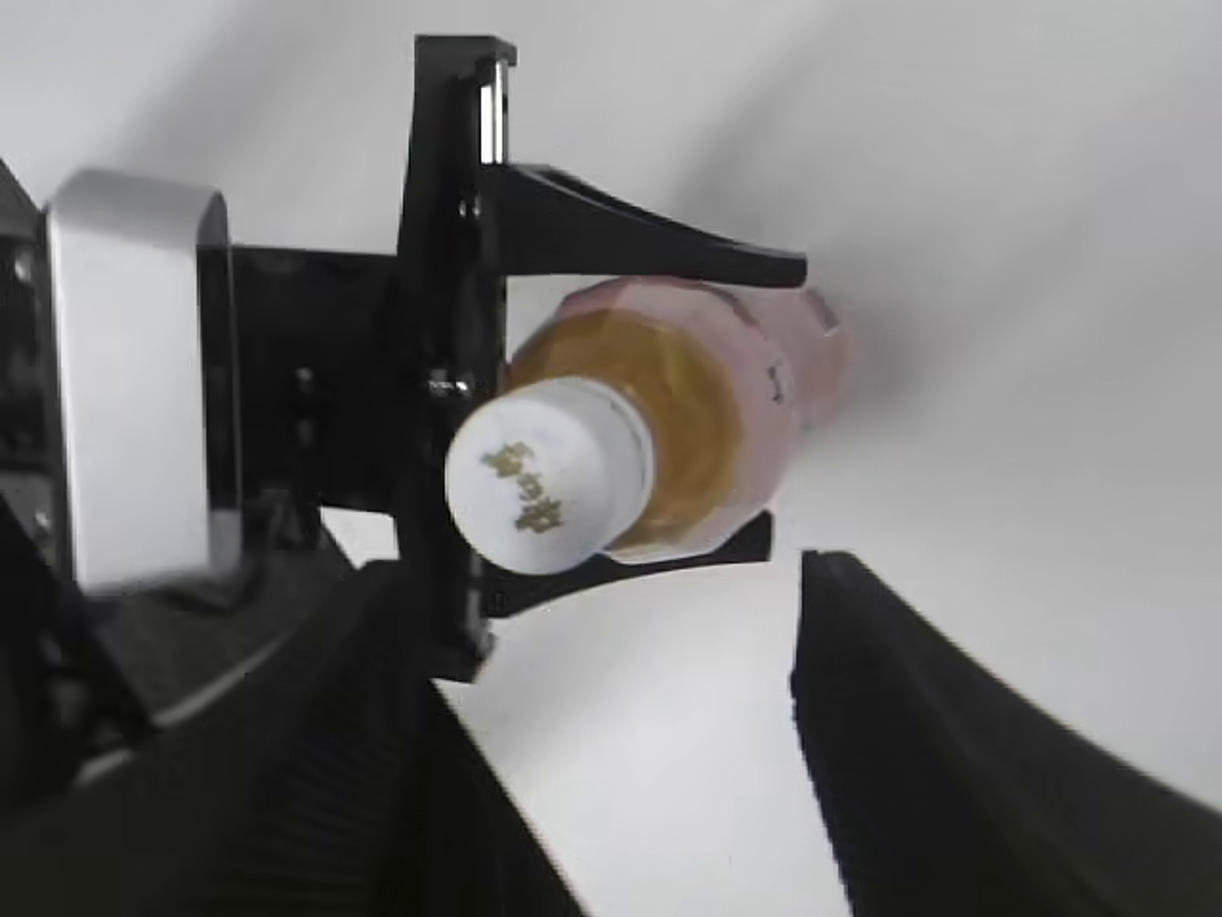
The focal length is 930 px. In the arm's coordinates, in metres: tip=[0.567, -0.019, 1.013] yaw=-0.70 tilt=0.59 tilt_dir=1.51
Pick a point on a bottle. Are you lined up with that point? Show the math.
Bottle: pixel (707, 411)
Spot straight below the gripper: (769, 543)
Offset right in the picture ≈ 0.001 m
Offset up in the picture ≈ 0.030 m
Picture right, in the arm's axes = (cos(yaw), sin(yaw)) = (cos(-0.70), sin(-0.70)) = (0.765, -0.644)
Picture up, in the arm's axes = (-sin(yaw), cos(yaw)) = (0.644, 0.765)
Move = offset right × picture right + offset up × picture up = 0.001 × (0.765, -0.644) + 0.030 × (0.644, 0.765) = (0.020, 0.022) m
Target = tip + move = (0.567, -0.019) + (0.020, 0.022) = (0.587, 0.003) m
Length of the move = √(0.020² + 0.022²) = 0.030 m
Lined up (within 0.02 m)? 0.030 ≥ 0.02, so no
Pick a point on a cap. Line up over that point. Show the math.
Cap: pixel (550, 476)
Spot straight below the gripper: (769, 543)
Offset right in the picture ≈ -0.013 m
Offset up in the picture ≈ 0.019 m
Picture right, in the arm's axes = (cos(yaw), sin(yaw)) = (cos(-0.70), sin(-0.70)) = (0.765, -0.644)
Picture up, in the arm's axes = (-sin(yaw), cos(yaw)) = (0.644, 0.765)
Move = offset right × picture right + offset up × picture up = -0.013 × (0.765, -0.644) + 0.019 × (0.644, 0.765) = (0.002, 0.023) m
Target = tip + move = (0.567, -0.019) + (0.002, 0.023) = (0.569, 0.004) m
Length of the move = √(0.002² + 0.023²) = 0.023 m
Already lined up (within 0.02 m)? 0.023 ≥ 0.02, so no
